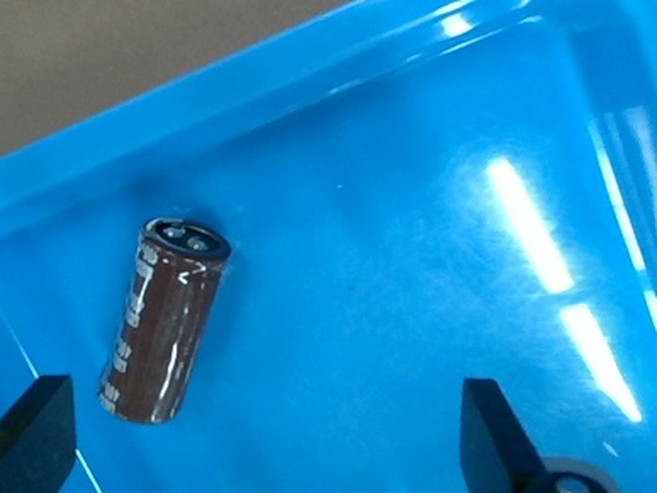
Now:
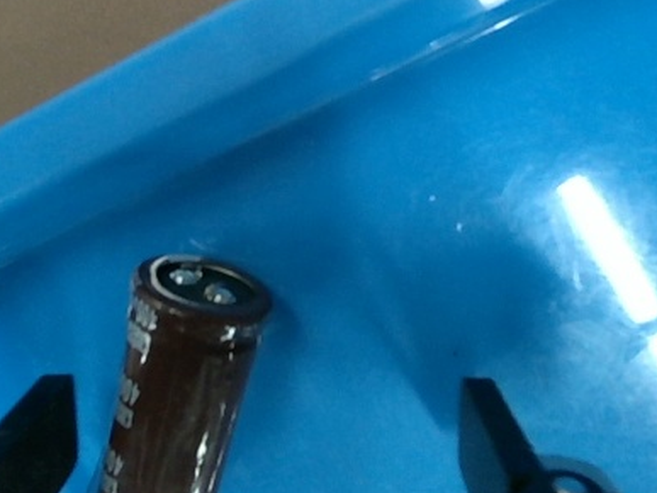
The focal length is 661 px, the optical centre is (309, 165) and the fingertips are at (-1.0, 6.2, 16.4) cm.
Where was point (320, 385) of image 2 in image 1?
[260, 306]
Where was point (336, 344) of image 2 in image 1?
[272, 278]
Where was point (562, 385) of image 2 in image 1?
[420, 310]
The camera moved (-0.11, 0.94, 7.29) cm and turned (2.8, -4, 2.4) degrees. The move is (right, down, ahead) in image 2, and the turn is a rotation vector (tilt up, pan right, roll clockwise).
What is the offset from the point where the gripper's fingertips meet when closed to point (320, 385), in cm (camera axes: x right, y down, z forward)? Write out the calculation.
Match in image 1: (260, 306)
Lens distortion: small
Without the rotation = (260, 306) rotated by (-2.8, 4, -2.4) degrees = (313, 341)
Parallax in y = 341 - 385 = -44 px
Pixels from centre = 341 - 165 = 176 px
Depth = (focal length * move down - pixels from centre * move ahead) / parallax = (661 * 0.94 - 176 * 7.29) / (-44) = (621.34 - 1283.04) / (-44) = -661.7 / (-44) = 15.0 cm
Right of the camera = (x - centre x) * depth / focal length = (320 - 309) * 15.0 / 661 = 0.2 cm
Down from the camera = (y - centre y) * depth / focal length = (385 - 165) * 15.0 / 661 = 5.0 cm
Offset = (right, down, depth) - fingertips = (0.2, 5.0, 15.0) - (-1.0, 6.2, 16.4) = (1.2, -1.2, -1.4) cm
If I closed now, would that point be between the fingertips? maybe
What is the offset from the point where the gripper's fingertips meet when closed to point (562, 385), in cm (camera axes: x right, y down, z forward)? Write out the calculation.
Match in image 1: (420, 310)
Lens distortion: small
Without the rotation = (420, 310) rotated by (-2.8, 4, -2.4) degrees = (477, 341)
Parallax in x = 477 - 562 = -85 px
Pixels from centre = 477 - 309 = 168 px
Depth = (focal length * move right - pixels from centre * move ahead) / parallax = (661 * (-0.11) - 168 * 7.29) / (-85) = (-72.71 - 1224.72) / (-85) = -1297.43 / (-85) = 15.3 cm
Right of the camera = (x - centre x) * depth / focal length = (562 - 309) * 15.3 / 661 = 5.9 cm
Down from the camera = (y - centre y) * depth / focal length = (385 - 165) * 15.3 / 661 = 5.1 cm
Offset = (right, down, depth) - fingertips = (5.9, 5.1, 15.3) - (-1.0, 6.2, 16.4) = (6.9, -1.1, -1.1) cm
If I closed now, would that point be between the fingertips? no
